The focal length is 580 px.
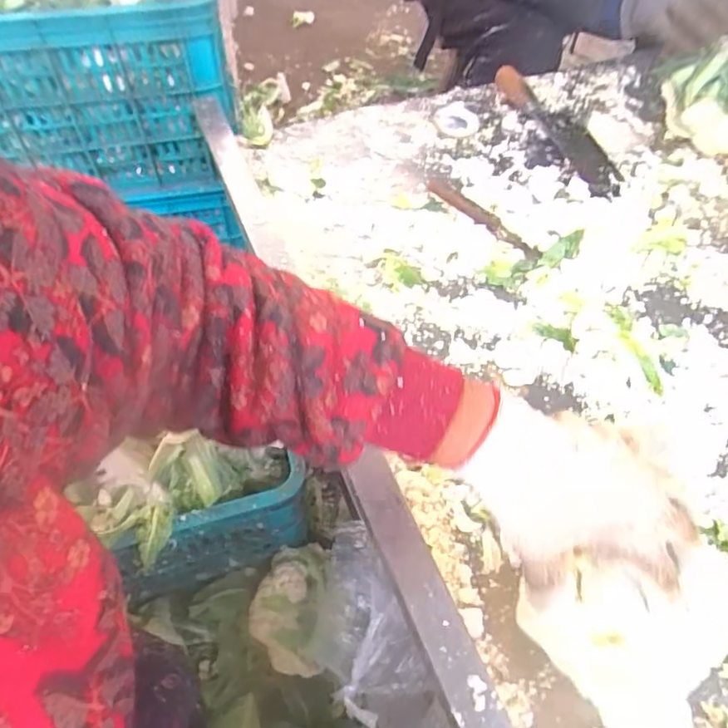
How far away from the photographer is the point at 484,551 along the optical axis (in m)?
0.48

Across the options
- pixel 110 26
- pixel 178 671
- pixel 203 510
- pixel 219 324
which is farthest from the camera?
pixel 110 26

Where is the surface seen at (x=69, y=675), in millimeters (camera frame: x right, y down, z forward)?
(-104, 109, 206)

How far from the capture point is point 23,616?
0.18 m

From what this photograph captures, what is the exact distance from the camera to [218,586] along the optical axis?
0.74 metres

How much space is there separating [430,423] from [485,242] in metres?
0.42

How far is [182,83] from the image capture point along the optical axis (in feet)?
2.51

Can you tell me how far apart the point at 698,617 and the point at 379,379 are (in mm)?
281

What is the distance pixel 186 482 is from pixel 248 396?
33.2cm

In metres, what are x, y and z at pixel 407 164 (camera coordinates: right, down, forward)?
(0.059, -0.272, 0.797)

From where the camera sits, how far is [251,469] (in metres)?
0.72

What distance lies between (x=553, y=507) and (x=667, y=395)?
1.029ft

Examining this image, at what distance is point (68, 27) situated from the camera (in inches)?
26.89

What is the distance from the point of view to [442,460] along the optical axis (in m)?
0.35

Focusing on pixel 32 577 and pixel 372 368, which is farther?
pixel 372 368

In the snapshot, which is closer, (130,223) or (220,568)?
(130,223)

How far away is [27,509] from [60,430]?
0.06m

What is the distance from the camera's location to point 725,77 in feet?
2.48

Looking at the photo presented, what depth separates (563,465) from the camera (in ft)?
1.18

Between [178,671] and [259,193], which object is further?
[259,193]

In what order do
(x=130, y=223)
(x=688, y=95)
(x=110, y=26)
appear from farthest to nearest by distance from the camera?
1. (x=688, y=95)
2. (x=110, y=26)
3. (x=130, y=223)

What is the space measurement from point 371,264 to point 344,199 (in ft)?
0.41

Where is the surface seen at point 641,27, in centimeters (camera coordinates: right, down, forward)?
(39.0, -47.3, 82.4)
